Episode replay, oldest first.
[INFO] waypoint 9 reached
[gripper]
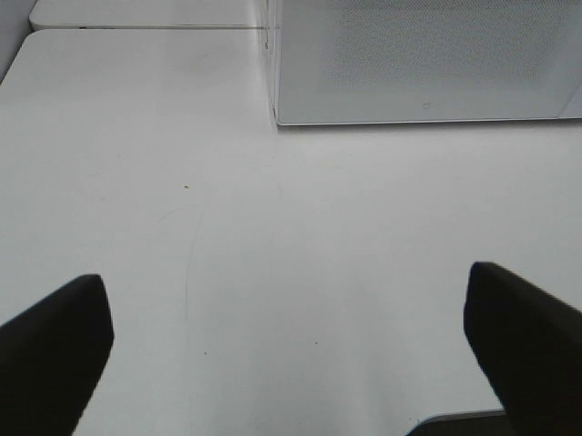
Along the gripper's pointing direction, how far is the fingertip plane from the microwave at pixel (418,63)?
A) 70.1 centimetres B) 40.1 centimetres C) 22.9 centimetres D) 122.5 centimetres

B)

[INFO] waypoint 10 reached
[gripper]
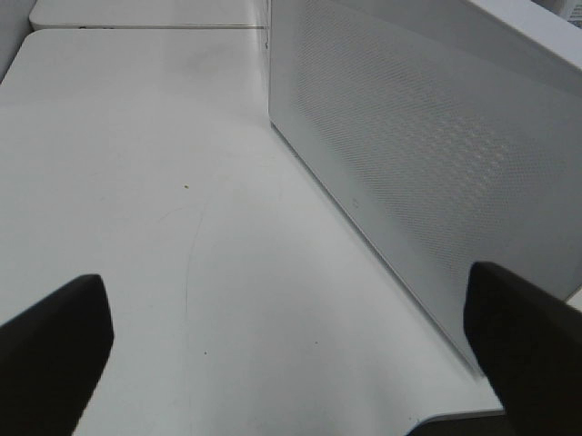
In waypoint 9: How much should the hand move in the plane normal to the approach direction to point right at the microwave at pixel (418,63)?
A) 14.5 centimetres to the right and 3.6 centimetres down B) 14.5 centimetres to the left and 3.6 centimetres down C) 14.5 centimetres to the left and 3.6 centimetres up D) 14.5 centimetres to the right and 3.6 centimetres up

D)

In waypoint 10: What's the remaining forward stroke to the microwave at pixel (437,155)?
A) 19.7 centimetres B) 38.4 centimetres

A)

